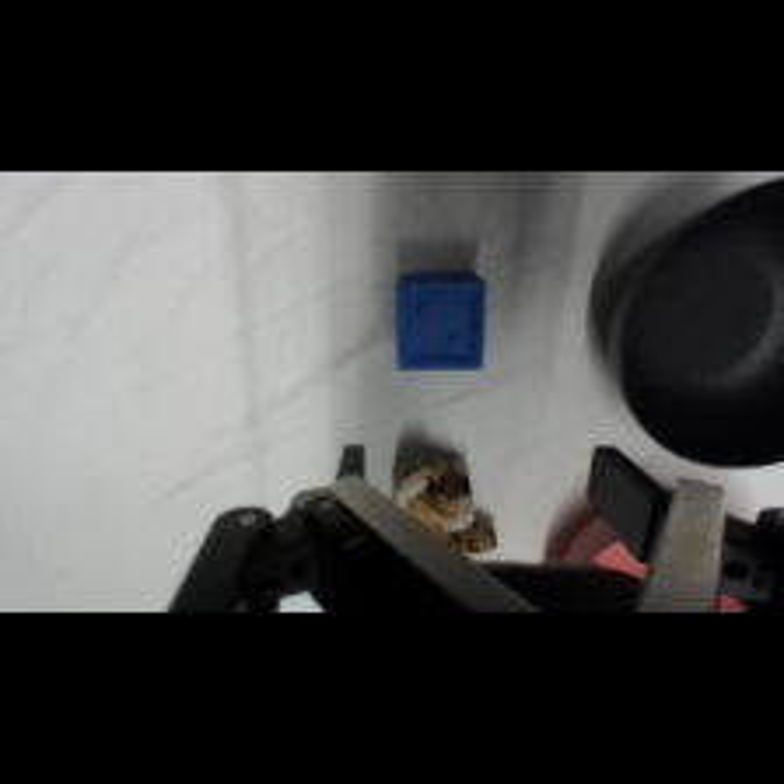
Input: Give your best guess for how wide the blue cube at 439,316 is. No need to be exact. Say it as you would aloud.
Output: Five centimetres
